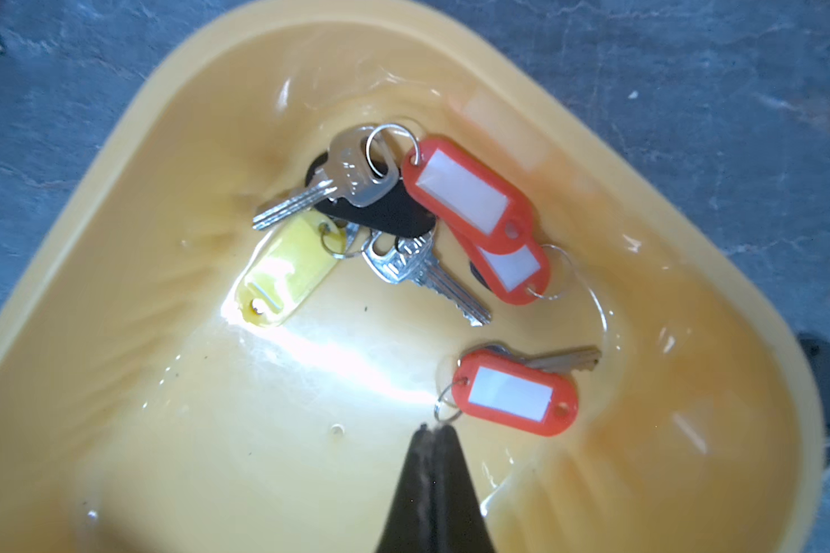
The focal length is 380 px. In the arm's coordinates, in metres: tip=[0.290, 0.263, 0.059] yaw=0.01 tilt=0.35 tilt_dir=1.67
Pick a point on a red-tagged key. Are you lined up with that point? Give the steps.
Red-tagged key: pixel (506, 393)
Where the gripper would land: (439, 349)
Error right in the picture: about 0.025 m
Error up in the picture: about -0.013 m
Picture right, in the arm's axes = (cos(yaw), sin(yaw)) = (cos(0.01), sin(0.01)) = (1.000, 0.010)
Picture up, in the arm's axes = (-sin(yaw), cos(yaw)) = (-0.010, 1.000)
Move = error right * picture right + error up * picture up = 0.025 * (1.000, 0.010) + (-0.013) * (-0.010, 1.000) = (0.025, -0.013) m
Target = tip + move = (0.290, 0.263) + (0.025, -0.013) = (0.315, 0.250) m
Distance to move = sqrt(0.025^2 + (-0.013)^2) = 0.028 m
Lined up (within 0.02 m)? 0.028 >= 0.02, so no
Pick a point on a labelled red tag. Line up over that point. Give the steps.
Labelled red tag: pixel (513, 272)
Where the gripper would land: (439, 349)
Error right in the picture: about 0.025 m
Error up in the picture: about 0.030 m
Picture right, in the arm's axes = (cos(yaw), sin(yaw)) = (cos(0.01), sin(0.01)) = (1.000, 0.010)
Picture up, in the arm's axes = (-sin(yaw), cos(yaw)) = (-0.010, 1.000)
Move = error right * picture right + error up * picture up = 0.025 * (1.000, 0.010) + 0.030 * (-0.010, 1.000) = (0.025, 0.030) m
Target = tip + move = (0.290, 0.263) + (0.025, 0.030) = (0.315, 0.293) m
Distance to move = sqrt(0.025^2 + 0.030^2) = 0.039 m
Lined up before moving (within 0.02 m)? 0.039 >= 0.02, so no
